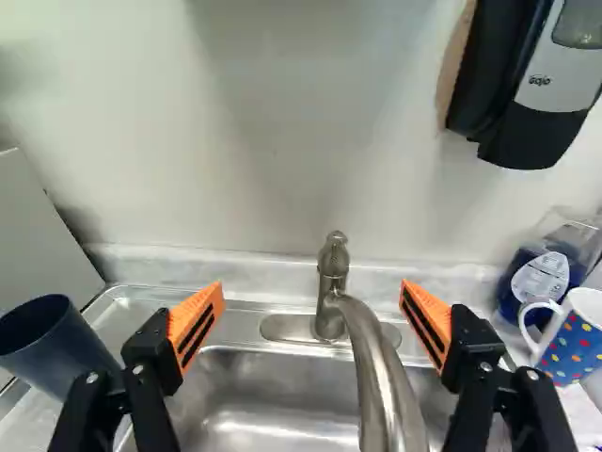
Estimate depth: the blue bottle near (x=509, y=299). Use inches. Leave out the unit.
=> 15.6
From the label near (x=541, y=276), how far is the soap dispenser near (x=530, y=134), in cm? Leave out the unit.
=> 24.2
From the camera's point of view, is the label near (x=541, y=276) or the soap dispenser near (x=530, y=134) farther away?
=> label
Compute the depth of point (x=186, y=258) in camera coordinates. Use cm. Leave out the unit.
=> 47.1
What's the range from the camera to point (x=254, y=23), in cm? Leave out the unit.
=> 27.2
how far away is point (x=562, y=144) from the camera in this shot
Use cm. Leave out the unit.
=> 22.9
